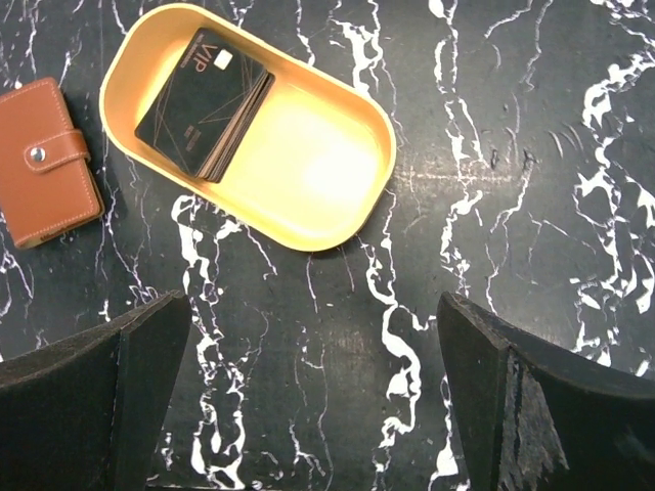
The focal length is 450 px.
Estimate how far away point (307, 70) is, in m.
0.27
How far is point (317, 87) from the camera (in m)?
0.29
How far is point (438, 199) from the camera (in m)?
0.30
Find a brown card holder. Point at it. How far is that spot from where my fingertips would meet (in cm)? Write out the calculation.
Where the fingertips would meet: at (311, 302), depth ≈ 14.9 cm
Brown card holder: at (31, 140), depth ≈ 31.2 cm
Ahead = object depth - fingertip depth = 31.2 - 14.9 = 16.3 cm
Right of the fingertips ≈ -20.8 cm
Down from the fingertips ≈ -9.5 cm
Straight-line distance = sqrt(ahead^2 + right^2 + down^2) = sqrt(16.3^2 + (-20.8)^2 + (-9.5)^2) = 28.1 cm
